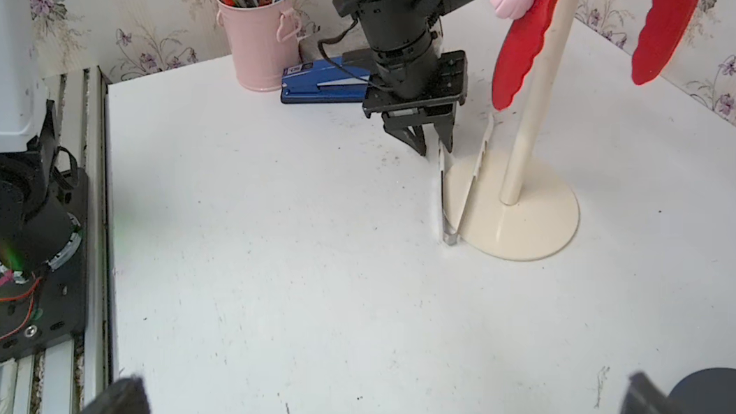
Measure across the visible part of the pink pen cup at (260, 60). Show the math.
Physical size ≈ 10.7 cm
Edge pixels: (258, 7), (262, 91)
Apparent size = sqrt((262 - 258)^2 + (91 - 7)^2) = 84 px
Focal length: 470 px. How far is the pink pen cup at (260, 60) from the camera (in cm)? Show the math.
Distance from the camera = focal length * physical size / apparent size = 470 * 10.7 / 84 = 59.9 cm
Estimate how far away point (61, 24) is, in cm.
64.1
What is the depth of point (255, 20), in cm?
57.0
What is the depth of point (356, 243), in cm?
46.2
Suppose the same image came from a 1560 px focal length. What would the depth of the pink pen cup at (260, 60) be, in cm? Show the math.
Distance from the camera = focal length * physical size / apparent size = 1560 * 10.7 / 84 = 198.7 cm
